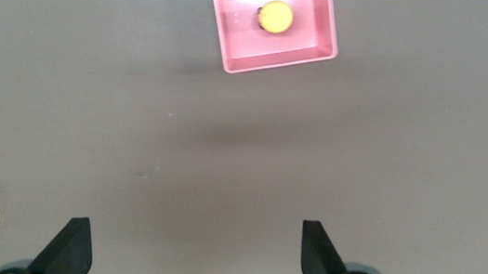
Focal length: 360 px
the yellow button @ (275,16) span across ... 42 millimetres
